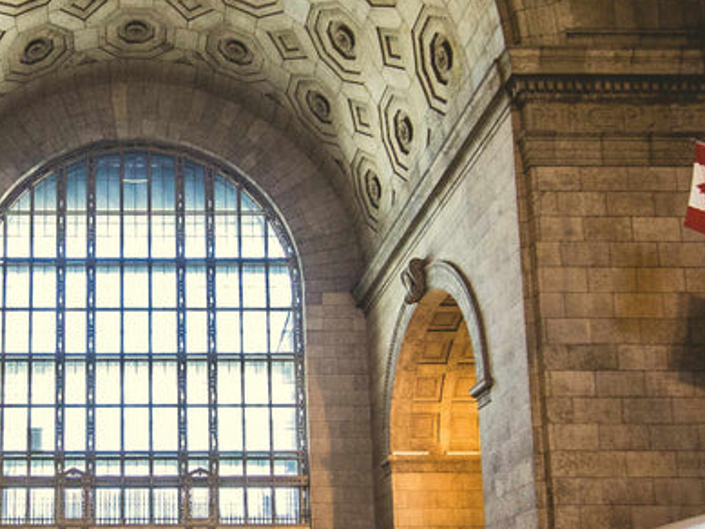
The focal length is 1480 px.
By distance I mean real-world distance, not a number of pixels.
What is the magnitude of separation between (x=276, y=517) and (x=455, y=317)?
7.24 m

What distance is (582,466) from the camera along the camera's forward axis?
2002 cm

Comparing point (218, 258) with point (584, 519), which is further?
point (218, 258)

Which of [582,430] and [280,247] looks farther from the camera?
[280,247]

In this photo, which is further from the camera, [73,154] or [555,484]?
[73,154]

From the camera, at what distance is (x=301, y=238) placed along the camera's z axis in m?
33.7

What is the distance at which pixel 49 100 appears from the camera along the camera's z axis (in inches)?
1312

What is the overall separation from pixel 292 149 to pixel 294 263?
2.62 m

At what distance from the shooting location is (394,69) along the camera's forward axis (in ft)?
87.1

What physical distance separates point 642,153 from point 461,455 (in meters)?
10.6

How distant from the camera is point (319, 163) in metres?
33.7

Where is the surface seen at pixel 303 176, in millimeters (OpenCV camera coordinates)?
(-1127, -2006, 33919)

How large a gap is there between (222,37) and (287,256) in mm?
5646

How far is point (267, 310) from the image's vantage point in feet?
111

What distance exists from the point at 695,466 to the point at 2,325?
17.6 meters

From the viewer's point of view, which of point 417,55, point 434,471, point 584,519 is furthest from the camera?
point 434,471

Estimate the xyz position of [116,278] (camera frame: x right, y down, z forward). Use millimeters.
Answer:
(-5386, 320, 33634)

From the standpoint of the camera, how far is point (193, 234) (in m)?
34.2

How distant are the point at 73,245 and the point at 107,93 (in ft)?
11.8

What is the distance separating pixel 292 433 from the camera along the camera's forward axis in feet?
109

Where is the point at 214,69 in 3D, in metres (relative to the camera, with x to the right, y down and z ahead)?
(-3.09, -4.38, 33.12)

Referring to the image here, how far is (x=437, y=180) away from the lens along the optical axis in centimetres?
2501

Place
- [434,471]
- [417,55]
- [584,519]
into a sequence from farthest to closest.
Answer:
[434,471]
[417,55]
[584,519]
